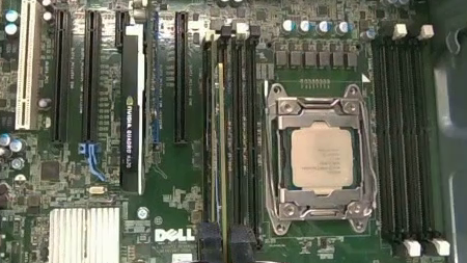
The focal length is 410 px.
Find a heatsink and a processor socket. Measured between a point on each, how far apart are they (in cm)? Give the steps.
Heatsink: at (85, 240), depth: about 25.9 cm
Processor socket: at (322, 157), depth: about 28.0 cm
Offset across the image: about 16.3 cm
Depth offset = 28.0 - 25.9 = 2.1 cm
Distance = sqrt(offset across the image^2 + depth offset^2) = sqrt(16.3^2 + 2.1^2) = 16.4 cm
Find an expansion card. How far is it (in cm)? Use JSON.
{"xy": [133, 111], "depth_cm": 21.2}
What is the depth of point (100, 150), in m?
0.274
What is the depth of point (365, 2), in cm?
30.5
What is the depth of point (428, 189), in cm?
28.8
